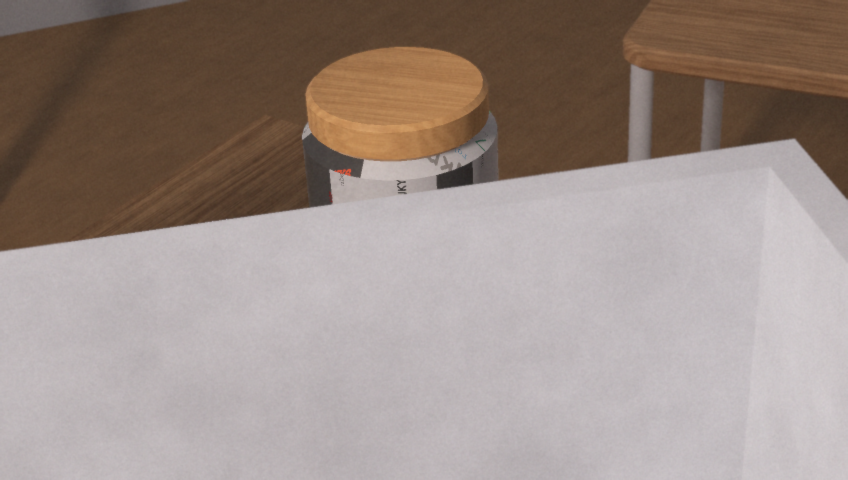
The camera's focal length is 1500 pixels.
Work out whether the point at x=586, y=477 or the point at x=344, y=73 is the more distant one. the point at x=344, y=73
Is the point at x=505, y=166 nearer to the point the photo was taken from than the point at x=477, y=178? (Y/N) N
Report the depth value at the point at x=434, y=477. 379 millimetres
